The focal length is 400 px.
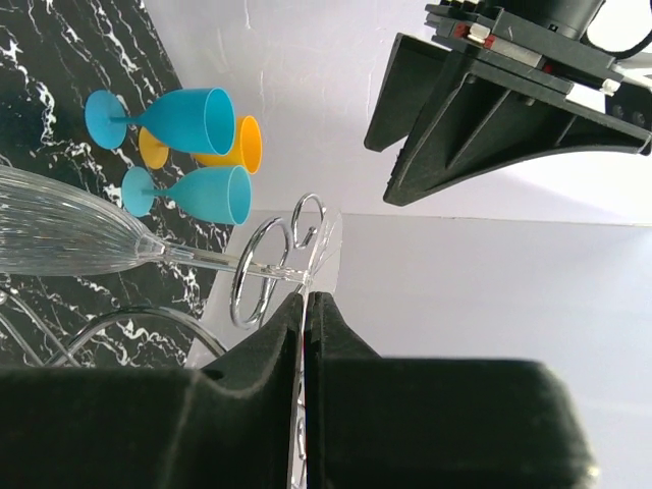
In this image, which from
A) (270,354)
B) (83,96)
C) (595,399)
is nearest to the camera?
(270,354)

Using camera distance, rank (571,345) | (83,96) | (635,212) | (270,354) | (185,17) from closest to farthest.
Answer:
(270,354)
(83,96)
(185,17)
(571,345)
(635,212)

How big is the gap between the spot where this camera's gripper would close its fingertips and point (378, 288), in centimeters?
71.7

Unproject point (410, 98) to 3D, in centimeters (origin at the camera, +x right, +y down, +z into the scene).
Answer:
(5.8, -10.4, 27.6)

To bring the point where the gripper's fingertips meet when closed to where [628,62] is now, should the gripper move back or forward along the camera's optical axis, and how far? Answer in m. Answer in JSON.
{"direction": "forward", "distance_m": 0.079}

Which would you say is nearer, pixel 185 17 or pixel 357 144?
pixel 185 17

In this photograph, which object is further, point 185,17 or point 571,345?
point 571,345

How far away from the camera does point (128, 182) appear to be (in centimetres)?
57.6

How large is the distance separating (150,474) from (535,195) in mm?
925

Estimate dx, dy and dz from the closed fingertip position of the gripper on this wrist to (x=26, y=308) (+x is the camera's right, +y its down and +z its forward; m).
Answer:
(-0.308, 0.046, 0.269)

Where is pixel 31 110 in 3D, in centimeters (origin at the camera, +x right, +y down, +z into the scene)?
(-31.5, -14.7, 42.2)

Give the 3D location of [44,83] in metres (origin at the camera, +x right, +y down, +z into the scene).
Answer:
(-0.310, -0.181, 0.435)

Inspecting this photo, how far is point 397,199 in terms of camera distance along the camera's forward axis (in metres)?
0.215

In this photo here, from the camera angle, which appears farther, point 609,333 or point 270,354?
point 609,333

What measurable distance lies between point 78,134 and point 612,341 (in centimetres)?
92.5

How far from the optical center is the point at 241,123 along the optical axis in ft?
1.853

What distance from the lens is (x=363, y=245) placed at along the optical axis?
36.12 inches

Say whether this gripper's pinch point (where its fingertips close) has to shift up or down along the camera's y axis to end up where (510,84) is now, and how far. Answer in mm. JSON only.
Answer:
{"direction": "up", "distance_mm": 86}

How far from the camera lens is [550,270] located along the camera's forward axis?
0.831 meters

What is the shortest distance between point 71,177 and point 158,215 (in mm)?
182

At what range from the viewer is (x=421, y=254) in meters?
0.888

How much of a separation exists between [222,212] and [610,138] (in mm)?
450

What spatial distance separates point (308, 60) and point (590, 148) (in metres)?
0.565

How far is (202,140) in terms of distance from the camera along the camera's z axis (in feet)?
1.543

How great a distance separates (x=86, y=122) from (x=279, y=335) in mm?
524

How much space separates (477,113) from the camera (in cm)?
18.5

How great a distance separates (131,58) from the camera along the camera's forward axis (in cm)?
56.7
